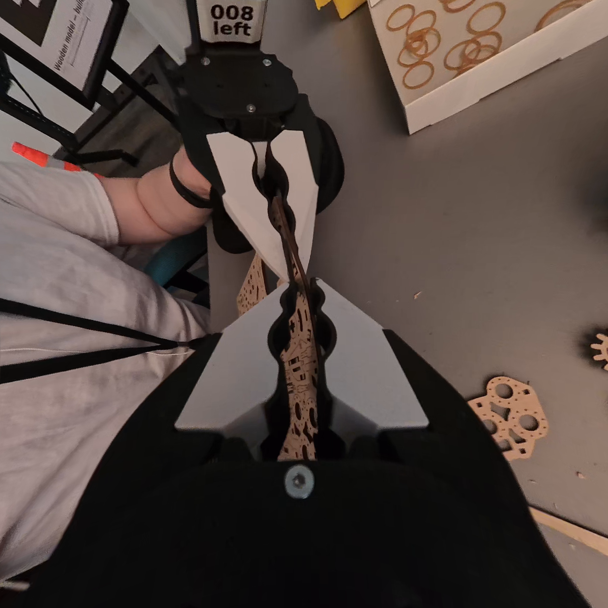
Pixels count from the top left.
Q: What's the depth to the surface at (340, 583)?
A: approximately 3.9 cm
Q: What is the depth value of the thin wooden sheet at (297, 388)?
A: approximately 17.0 cm
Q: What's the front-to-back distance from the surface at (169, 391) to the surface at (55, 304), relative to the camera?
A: approximately 20.5 cm
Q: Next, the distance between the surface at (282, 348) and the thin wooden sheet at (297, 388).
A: approximately 7.0 cm
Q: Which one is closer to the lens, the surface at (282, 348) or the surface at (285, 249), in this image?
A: the surface at (282, 348)
